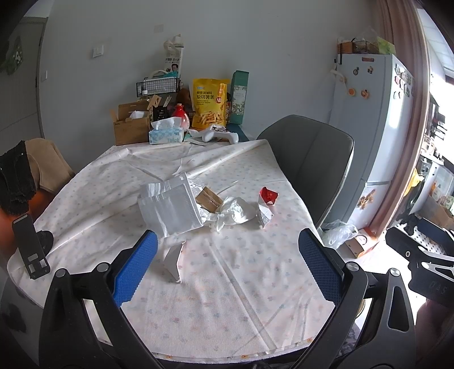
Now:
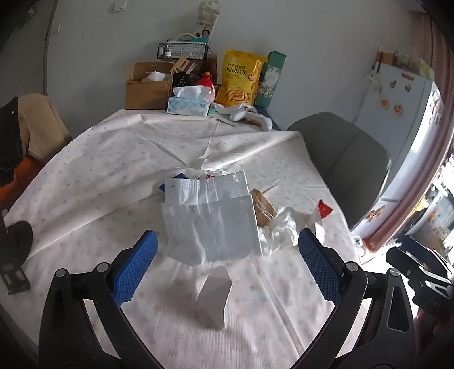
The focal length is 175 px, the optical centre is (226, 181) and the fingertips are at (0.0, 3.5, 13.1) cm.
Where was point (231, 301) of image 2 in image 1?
[188, 264]
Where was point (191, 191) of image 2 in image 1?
[155, 190]
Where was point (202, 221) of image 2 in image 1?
[160, 205]
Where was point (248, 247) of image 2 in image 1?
[191, 219]
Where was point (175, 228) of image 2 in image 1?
[147, 213]
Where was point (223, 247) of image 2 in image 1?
[175, 222]
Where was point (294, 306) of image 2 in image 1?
[241, 269]
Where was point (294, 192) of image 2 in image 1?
[250, 188]
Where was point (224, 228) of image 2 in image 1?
[173, 208]
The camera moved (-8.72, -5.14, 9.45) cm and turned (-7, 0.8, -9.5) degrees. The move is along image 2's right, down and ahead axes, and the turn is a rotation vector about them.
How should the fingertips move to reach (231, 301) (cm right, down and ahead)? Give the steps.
In image 1: (188, 264)
Lens distortion: too large to triangulate
Depth ≈ 16.6 cm
Right of the camera ≈ 0.6 cm
Down from the camera ≈ 13.7 cm
Offset = (right, down, depth) - fingertips = (0.6, 13.7, 16.6) - (0.0, 3.5, 13.1) = (0.6, 10.2, 3.5) cm
Between the fingers? no
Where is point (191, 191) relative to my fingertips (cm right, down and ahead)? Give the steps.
In image 1: (155, 190)
Lens distortion: too large to triangulate
Depth ≈ 18.8 cm
Right of the camera ≈ -3.9 cm
Down from the camera ≈ 1.0 cm
Offset = (right, down, depth) - fingertips = (-3.9, 1.0, 18.8) - (0.0, 3.5, 13.1) = (-3.9, -2.5, 5.7) cm
Between the fingers? no
